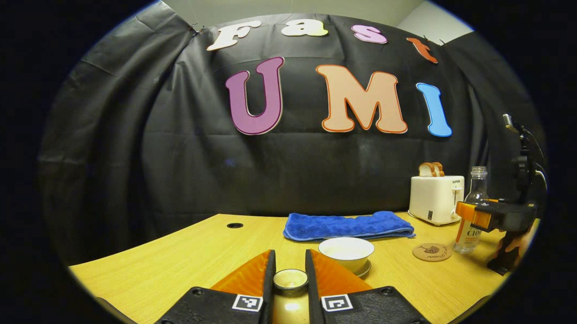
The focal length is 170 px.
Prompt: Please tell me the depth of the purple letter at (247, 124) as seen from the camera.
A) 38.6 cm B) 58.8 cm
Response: B

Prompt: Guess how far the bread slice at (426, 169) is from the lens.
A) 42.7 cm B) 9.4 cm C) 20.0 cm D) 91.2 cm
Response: A

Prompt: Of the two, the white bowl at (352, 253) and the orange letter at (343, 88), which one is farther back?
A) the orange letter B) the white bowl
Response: A

